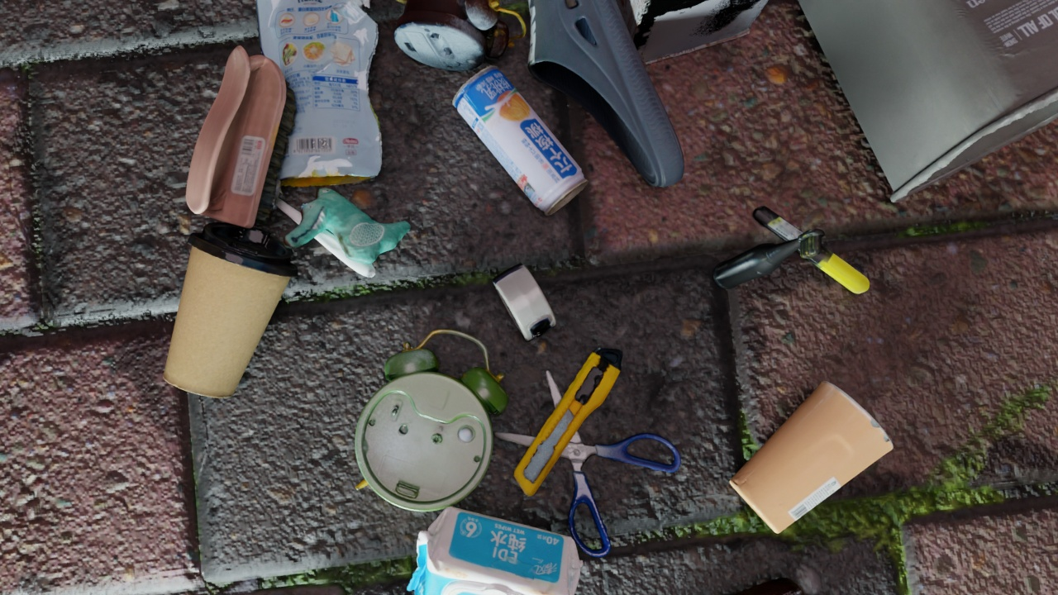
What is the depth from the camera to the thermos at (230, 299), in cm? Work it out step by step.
Opposite edges: (247, 227), (215, 398)
Actual span across the line of sight ≈ 15.0 cm
Span in the image = √((247 - 215)² + (398 - 227)²) = 174 px
Focal length ≈ 760 px
Distance from the camera = focal length · actual span / span in the image = 760 · 15.0 / 174 = 65.5 cm
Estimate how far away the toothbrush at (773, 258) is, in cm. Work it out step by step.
Opposite edges: (715, 281), (822, 232)
Actual span across the line of sight ≈ 9.3 cm
Span in the image = √((822 - 715)² + (281 - 232)²) = 118 px
Distance from the camera = focal length · actual span / span in the image = 760 · 9.3 / 118 = 59.9 cm
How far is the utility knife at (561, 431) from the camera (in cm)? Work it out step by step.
Opposite edges: (616, 349), (521, 489)
Actual span across the line of sight ≈ 14.9 cm
Span in the image = √((616 - 521)² + (489 - 349)²) = 169 px
Distance from the camera = focal length · actual span / span in the image = 760 · 14.9 / 169 = 67.0 cm
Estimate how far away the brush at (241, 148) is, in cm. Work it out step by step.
Opposite edges: (258, 55), (216, 220)
Actual span across the line of sight ≈ 14.6 cm
Span in the image = √((258 - 216)² + (220 - 55)²) = 170 px
Distance from the camera = focal length · actual span / span in the image = 760 · 14.6 / 170 = 65.3 cm
